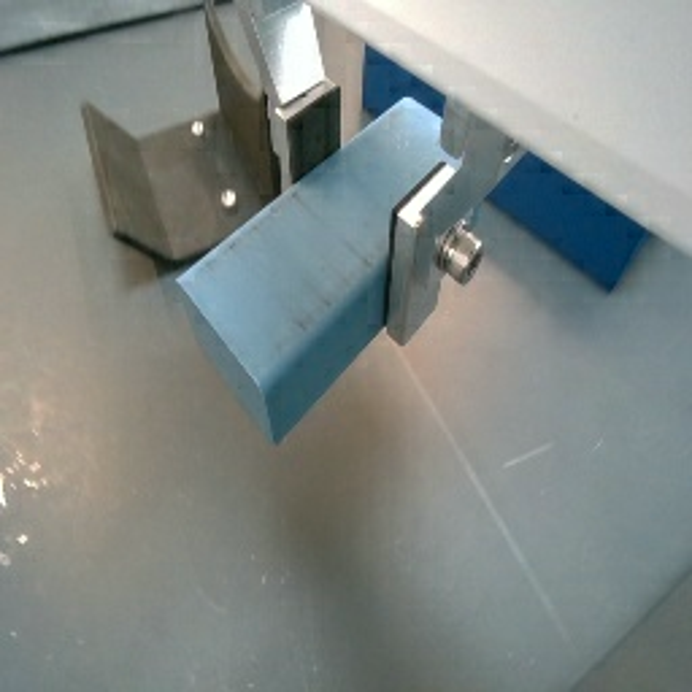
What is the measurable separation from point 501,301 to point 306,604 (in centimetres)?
17.8

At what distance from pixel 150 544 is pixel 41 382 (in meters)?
0.104

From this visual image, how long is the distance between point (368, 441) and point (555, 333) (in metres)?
0.128

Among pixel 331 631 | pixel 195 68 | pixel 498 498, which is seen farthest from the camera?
pixel 195 68

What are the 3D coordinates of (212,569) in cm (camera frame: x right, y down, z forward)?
(-5.6, 7.5, 18.8)

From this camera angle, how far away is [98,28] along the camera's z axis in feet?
1.425

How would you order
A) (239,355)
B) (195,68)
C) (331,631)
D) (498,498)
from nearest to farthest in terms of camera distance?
(239,355), (331,631), (498,498), (195,68)

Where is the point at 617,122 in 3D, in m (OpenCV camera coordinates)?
(0.038, -0.023, 0.057)

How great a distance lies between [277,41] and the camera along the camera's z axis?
5.06 inches

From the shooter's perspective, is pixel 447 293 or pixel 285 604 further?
pixel 447 293

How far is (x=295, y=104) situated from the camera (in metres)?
0.135

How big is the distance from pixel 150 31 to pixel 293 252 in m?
0.430

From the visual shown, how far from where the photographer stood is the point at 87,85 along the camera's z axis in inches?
15.23

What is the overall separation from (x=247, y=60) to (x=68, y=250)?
0.225 m

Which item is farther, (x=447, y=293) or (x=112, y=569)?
(x=447, y=293)

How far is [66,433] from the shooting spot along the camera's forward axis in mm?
219

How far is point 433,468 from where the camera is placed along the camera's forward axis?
0.212m

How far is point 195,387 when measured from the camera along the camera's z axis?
0.766 ft

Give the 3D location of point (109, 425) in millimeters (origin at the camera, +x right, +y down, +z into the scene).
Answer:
(-121, 32, 222)

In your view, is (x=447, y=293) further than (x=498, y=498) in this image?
Yes

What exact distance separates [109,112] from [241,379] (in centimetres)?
34.4

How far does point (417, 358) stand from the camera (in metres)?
0.244

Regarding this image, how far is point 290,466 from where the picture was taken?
0.212 m
